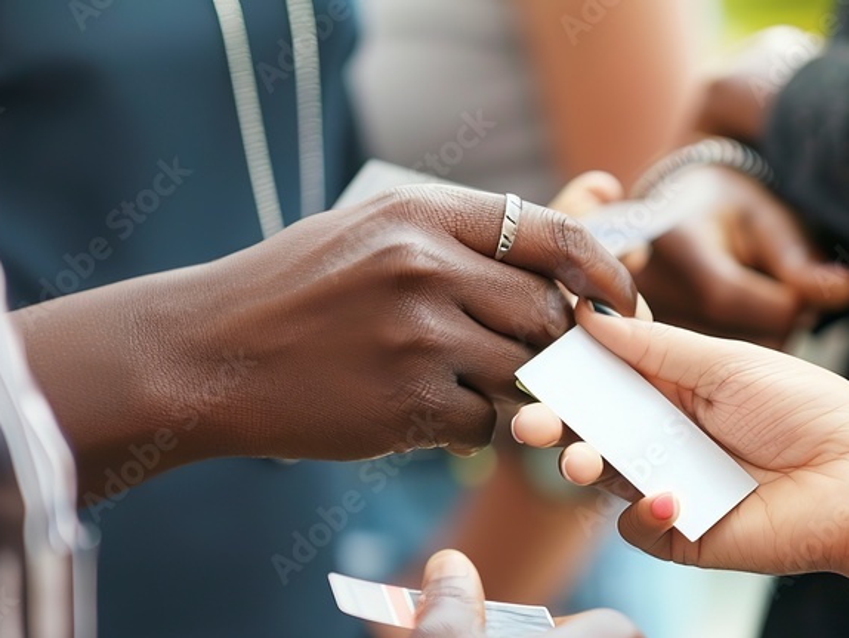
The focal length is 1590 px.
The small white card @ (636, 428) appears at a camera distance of 48.8 cm.
